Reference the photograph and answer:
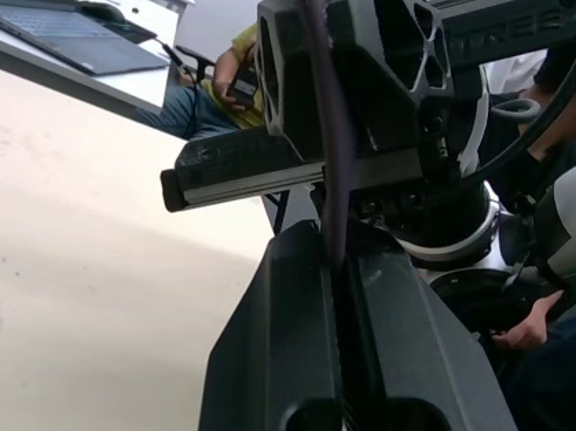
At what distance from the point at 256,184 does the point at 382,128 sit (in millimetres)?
62

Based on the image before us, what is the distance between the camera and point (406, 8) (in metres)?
0.088

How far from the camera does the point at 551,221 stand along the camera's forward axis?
29.5 centimetres

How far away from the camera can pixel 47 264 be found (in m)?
0.331

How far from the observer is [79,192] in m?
0.423

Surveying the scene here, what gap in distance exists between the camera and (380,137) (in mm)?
84

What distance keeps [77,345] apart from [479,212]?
22.2cm

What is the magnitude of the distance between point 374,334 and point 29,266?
304mm

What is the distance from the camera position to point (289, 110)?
8.0 cm

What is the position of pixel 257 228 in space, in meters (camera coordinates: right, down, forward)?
(-0.029, 0.012, 0.527)

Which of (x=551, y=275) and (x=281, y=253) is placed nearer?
(x=281, y=253)

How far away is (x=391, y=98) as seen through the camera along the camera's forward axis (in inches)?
3.09

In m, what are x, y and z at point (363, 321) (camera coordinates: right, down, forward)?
(0.009, 0.013, 0.067)

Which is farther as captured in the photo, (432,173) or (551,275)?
(551,275)

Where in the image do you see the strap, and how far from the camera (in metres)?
(327, 81), 0.071 metres

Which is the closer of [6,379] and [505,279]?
[6,379]

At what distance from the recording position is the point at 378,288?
0.071m

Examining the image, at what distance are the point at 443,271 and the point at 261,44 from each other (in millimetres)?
250
